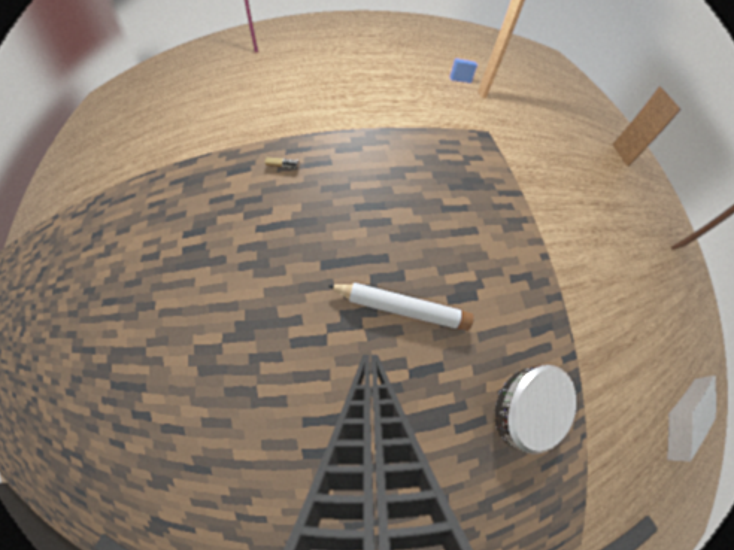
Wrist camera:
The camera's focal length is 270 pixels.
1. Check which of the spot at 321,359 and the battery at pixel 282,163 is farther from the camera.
the battery at pixel 282,163
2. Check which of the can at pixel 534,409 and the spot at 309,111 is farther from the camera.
the spot at 309,111
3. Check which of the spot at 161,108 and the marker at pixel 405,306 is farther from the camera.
the spot at 161,108
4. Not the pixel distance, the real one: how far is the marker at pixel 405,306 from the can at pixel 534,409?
15.3 centimetres
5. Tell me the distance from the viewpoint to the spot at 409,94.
165.4 centimetres
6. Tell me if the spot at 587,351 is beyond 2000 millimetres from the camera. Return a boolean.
false
